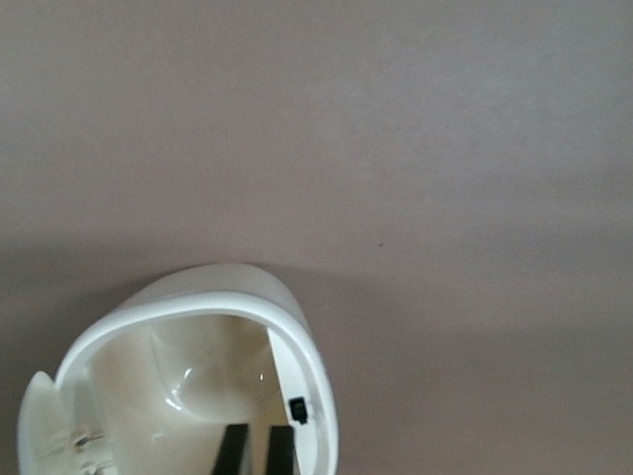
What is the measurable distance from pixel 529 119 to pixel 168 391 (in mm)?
307

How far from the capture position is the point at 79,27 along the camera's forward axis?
33.1 cm

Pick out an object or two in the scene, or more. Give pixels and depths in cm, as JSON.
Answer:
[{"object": "flip lid", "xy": [45, 456], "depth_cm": 23.4}]

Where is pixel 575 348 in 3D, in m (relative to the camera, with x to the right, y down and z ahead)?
(0.192, 0.083, 0.389)

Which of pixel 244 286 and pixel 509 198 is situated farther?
pixel 509 198

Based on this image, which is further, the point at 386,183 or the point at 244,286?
the point at 386,183

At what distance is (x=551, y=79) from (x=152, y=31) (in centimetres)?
26.5

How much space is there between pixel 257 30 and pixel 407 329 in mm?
228

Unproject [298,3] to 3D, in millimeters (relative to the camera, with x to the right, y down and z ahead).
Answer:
(-12, -150, 340)

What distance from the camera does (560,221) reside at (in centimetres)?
37.4

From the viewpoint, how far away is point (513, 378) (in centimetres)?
38.8

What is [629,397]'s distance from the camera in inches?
15.67

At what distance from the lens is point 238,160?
13.81 inches

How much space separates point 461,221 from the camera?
0.369 m

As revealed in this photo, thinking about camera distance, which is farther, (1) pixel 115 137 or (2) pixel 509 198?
(2) pixel 509 198

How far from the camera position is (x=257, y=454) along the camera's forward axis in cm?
29.2

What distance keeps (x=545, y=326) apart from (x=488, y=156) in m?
0.133

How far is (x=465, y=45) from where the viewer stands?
0.352 m
